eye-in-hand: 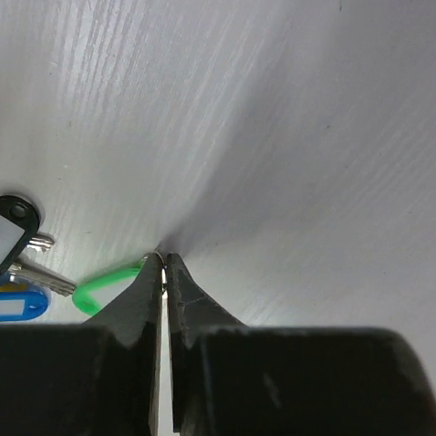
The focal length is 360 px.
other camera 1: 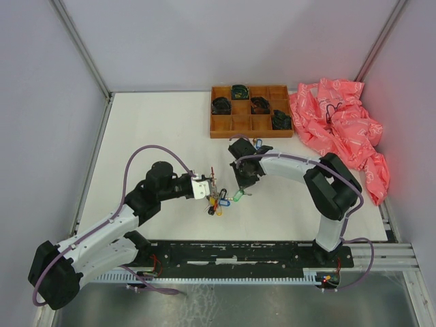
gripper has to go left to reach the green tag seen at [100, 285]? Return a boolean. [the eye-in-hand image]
true
